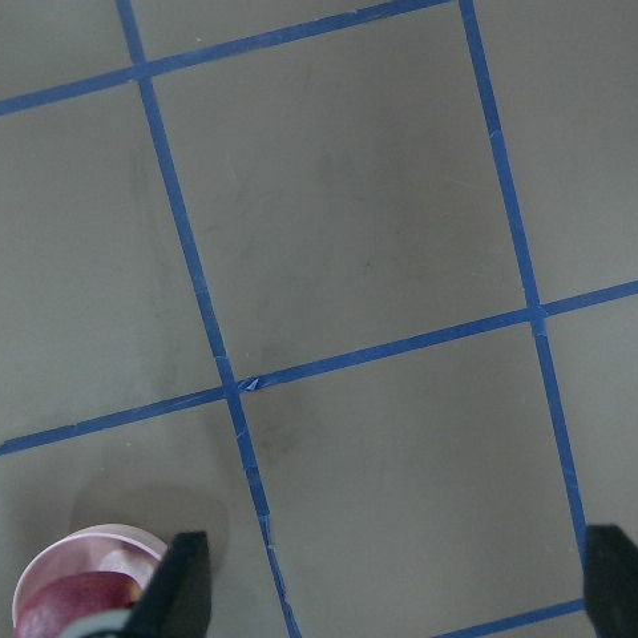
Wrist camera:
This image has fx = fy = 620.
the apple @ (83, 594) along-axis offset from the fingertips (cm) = 23
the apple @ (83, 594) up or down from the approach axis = down
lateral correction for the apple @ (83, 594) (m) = left 0.19
